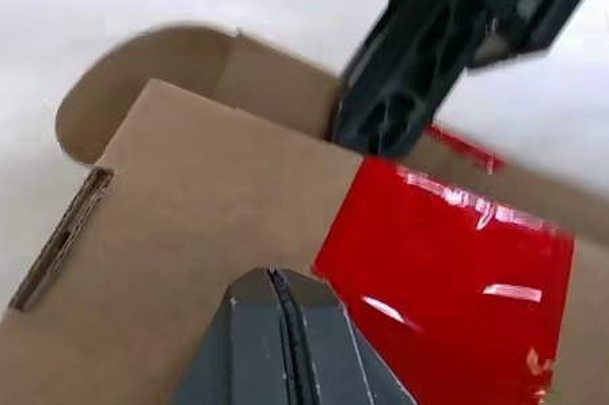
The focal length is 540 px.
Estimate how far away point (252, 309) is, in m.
0.073
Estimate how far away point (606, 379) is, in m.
0.100
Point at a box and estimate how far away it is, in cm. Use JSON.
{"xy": [213, 183], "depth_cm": 11.2}
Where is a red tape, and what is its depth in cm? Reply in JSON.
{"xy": [448, 276], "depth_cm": 10.8}
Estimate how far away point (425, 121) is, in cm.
15.3
